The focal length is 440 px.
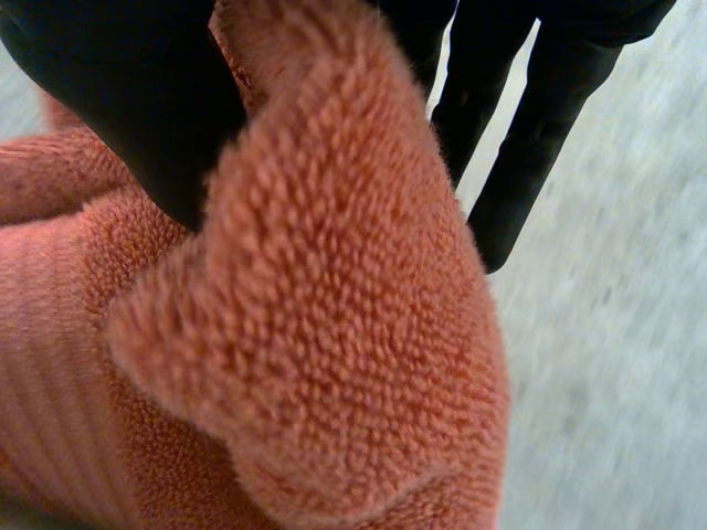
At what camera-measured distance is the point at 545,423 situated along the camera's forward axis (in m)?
0.42

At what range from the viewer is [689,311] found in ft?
1.46

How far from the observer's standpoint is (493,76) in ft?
0.42

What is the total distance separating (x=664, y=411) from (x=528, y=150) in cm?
42.6

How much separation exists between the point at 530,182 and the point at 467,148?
0.03 meters

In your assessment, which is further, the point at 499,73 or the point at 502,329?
the point at 502,329

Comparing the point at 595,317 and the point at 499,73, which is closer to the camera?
the point at 499,73

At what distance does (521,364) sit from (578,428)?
77mm

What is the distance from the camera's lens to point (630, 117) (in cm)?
52.0

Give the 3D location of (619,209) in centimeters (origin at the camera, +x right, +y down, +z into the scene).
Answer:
(30.2, -5.9, 48.4)

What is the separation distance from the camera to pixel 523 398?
0.43 m

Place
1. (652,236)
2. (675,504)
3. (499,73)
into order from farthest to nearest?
(652,236) > (675,504) > (499,73)

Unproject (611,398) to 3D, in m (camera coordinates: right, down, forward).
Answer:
(0.257, 0.134, 0.424)

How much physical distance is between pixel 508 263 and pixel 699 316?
0.647 feet

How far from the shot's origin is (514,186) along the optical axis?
12.8 centimetres

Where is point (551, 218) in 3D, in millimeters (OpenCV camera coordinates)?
(226, -49, 486)

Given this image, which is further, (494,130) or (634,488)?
(494,130)

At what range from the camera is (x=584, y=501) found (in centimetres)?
39.8

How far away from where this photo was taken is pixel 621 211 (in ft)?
1.59

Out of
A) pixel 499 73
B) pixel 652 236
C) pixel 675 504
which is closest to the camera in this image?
pixel 499 73

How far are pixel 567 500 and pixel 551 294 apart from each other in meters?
0.20

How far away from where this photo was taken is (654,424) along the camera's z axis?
1.360 ft

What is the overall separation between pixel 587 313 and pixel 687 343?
100 mm
